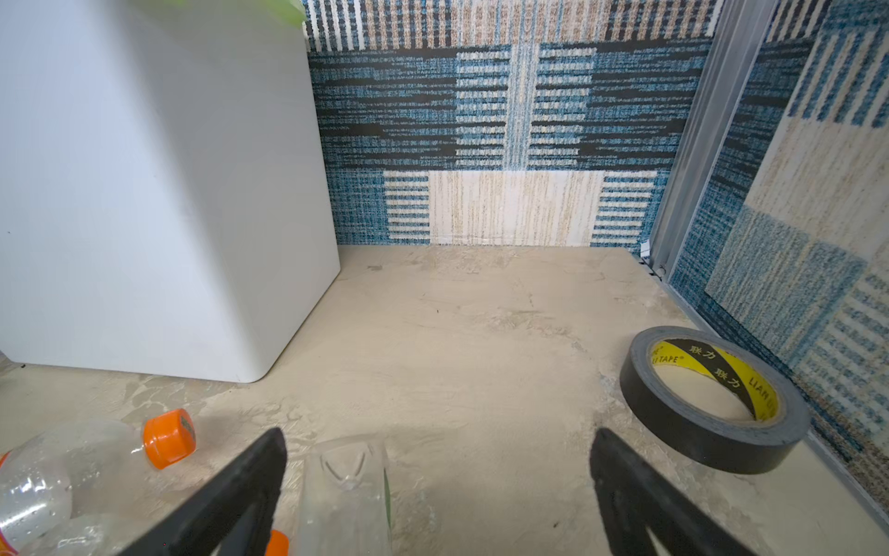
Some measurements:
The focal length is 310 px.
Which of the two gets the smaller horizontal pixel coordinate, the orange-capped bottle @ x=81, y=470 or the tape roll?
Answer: the orange-capped bottle
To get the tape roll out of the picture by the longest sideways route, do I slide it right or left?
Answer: left
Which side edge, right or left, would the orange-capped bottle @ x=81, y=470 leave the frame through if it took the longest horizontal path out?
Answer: right
